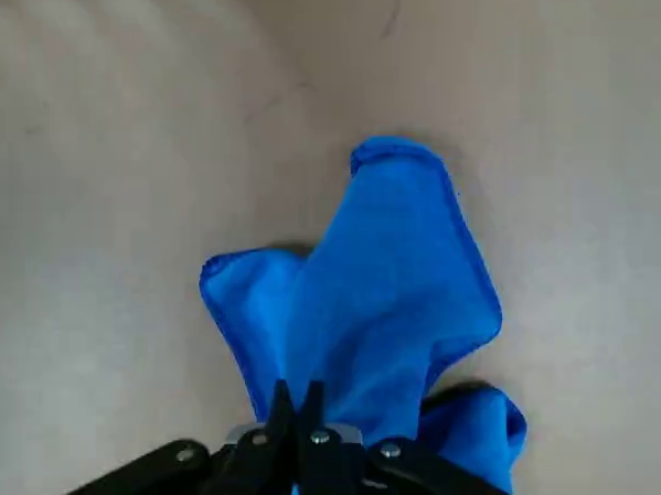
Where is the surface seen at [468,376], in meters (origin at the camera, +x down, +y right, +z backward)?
(0.071, 0.076, -0.235)

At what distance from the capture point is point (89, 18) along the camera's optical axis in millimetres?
221

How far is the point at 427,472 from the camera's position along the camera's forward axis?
94 mm

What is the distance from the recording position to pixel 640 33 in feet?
0.74

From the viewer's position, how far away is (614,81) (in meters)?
0.23

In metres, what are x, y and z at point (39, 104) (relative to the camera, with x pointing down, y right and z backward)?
(-0.076, -0.154, -0.223)

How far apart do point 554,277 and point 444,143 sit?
0.09 metres

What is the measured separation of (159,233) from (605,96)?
24.8 cm

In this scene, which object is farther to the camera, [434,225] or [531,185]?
[531,185]

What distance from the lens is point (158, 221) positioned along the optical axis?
228mm

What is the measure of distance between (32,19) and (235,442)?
24.2cm

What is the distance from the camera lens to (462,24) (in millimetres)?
223

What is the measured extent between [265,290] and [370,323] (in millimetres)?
60

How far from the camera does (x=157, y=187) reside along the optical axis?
8.93 inches

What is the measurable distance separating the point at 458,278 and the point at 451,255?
12mm

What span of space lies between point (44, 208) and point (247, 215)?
110mm

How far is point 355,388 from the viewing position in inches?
6.33

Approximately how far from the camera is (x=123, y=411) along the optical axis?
0.768 ft

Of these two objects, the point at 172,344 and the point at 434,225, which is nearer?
the point at 434,225

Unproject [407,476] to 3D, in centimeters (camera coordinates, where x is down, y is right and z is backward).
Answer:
(5.0, 1.7, -9.3)
